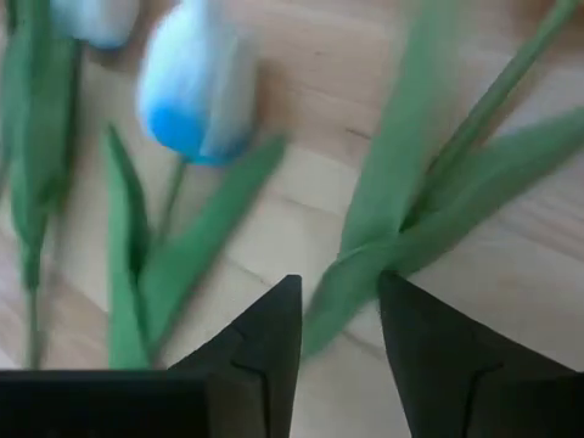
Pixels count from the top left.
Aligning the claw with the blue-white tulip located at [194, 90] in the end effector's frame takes 4 centimetres left and 5 centimetres up.
